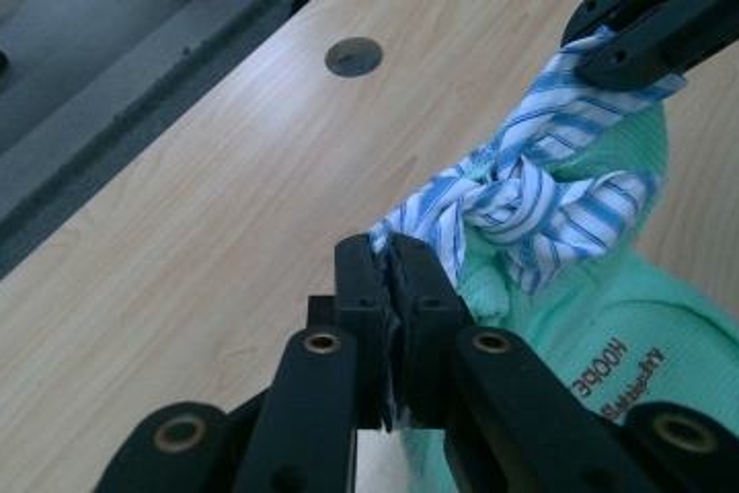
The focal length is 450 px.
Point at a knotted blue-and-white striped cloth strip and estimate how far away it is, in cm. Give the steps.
Location: (555, 222)
Edge pixels: (497, 131), (608, 247)
Apparent span = √((608 − 497)² + (247 − 131)²) = 161 px
Physical span ≈ 4.2 cm
Distance from the camera = focal length × physical span / apparent span = 450 × 4.2 / 161 = 11.7 cm
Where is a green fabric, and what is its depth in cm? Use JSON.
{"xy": [635, 342], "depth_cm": 22.8}
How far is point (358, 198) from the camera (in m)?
0.305
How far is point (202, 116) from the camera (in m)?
0.363
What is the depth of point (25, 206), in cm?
107.0
